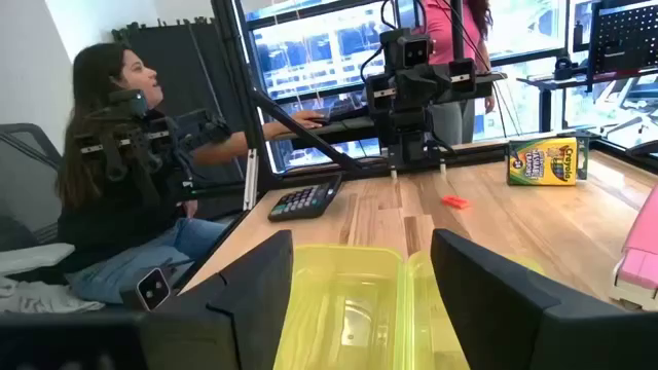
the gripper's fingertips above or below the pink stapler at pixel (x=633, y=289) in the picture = above
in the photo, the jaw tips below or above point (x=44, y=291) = above
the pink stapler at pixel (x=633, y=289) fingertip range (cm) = 32
